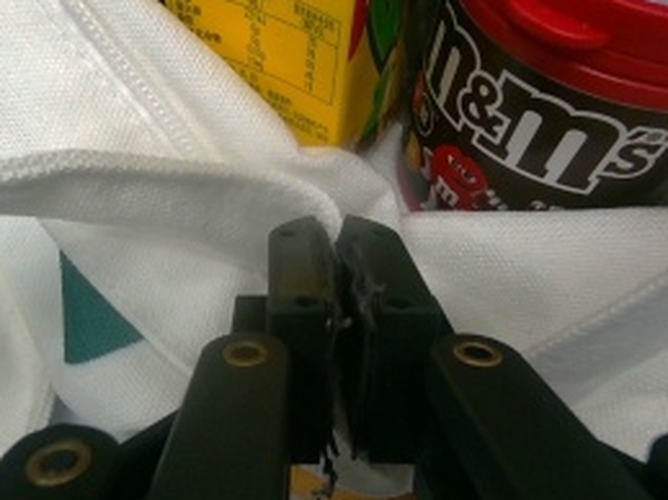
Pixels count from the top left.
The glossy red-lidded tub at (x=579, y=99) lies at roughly 9.1 centimetres from the camera.
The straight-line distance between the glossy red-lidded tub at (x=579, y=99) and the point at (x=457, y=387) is 5.2 centimetres.
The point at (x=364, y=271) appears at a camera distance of 8.2 centimetres.
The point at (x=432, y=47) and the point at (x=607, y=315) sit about 5.9 centimetres from each other.
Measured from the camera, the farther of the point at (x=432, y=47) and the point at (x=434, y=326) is the point at (x=432, y=47).
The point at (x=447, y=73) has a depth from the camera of 10.8 centimetres.
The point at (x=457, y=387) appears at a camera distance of 6.6 centimetres.
